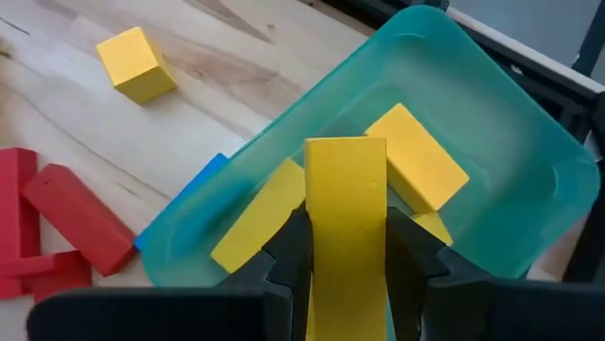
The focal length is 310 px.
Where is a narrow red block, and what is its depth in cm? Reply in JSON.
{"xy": [87, 223], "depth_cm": 18.3}
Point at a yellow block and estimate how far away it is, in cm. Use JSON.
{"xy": [427, 176], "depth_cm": 17.2}
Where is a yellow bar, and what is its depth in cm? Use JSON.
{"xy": [280, 195], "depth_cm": 18.4}
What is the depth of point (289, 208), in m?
0.183
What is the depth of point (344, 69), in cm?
15.3
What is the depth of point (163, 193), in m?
0.200
